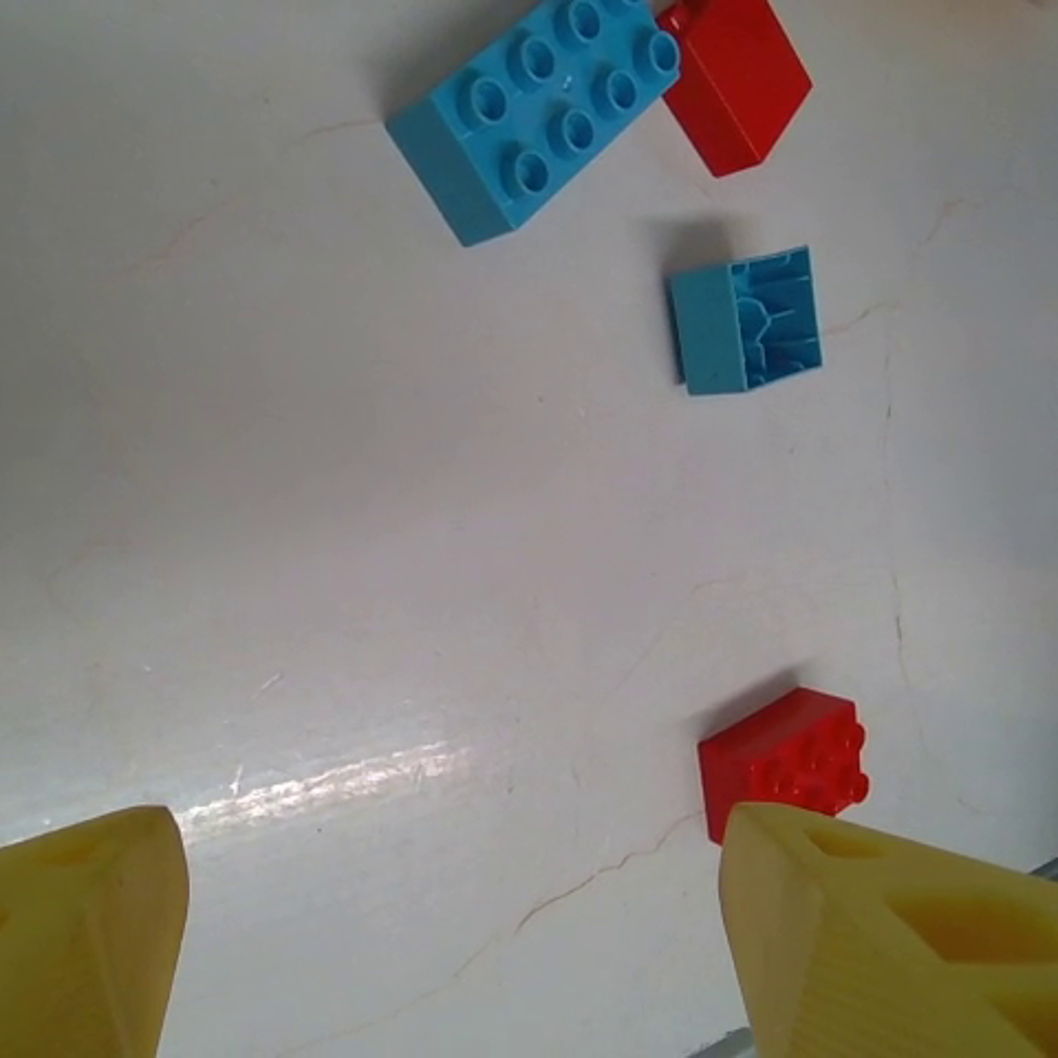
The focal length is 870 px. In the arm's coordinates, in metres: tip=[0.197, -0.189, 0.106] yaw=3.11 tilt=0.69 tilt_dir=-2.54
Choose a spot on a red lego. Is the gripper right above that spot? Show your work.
Red lego: at (785, 761)
Spot straight below the gripper: (194, 683)
Error right in the image ≈ 0.158 m
Error up in the image ≈ -0.041 m
Image right, in the arm's axes = (cos(yaw), sin(yaw)) = (cos(3.11), sin(3.11)) = (-1.000, 0.032)
Image up, in the arm's axes = (-sin(yaw), cos(yaw)) = (-0.032, -1.000)
Move = error right · image right + error up · image up = 0.158 · (-1.000, 0.032) + (-0.041) · (-0.032, -1.000) = (-0.157, 0.046) m
Goal = tip + move = (0.197, -0.189) + (-0.157, 0.046) = (0.040, -0.143) m
Distance to move = √((-0.157)² + 0.046²) = 0.164 m
Lined up (within 0.02 m)? 0.164 ≥ 0.02, so no
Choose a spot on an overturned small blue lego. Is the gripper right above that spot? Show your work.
Overturned small blue lego: at (746, 320)
Spot straight below the gripper: (194, 683)
Error right in the image ≈ 0.145 m
Error up in the image ≈ 0.080 m
Image right, in the arm's axes = (cos(yaw), sin(yaw)) = (cos(3.11), sin(3.11)) = (-1.000, 0.032)
Image up, in the arm's axes = (-sin(yaw), cos(yaw)) = (-0.032, -1.000)
Move = error right · image right + error up · image up = 0.145 · (-1.000, 0.032) + 0.080 · (-0.032, -1.000) = (-0.148, -0.075) m
Goal = tip + move = (0.197, -0.189) + (-0.148, -0.075) = (0.049, -0.264) m
Distance to move = √((-0.148)² + (-0.075)²) = 0.166 m
Lined up (within 0.02 m)? 0.166 ≥ 0.02, so no
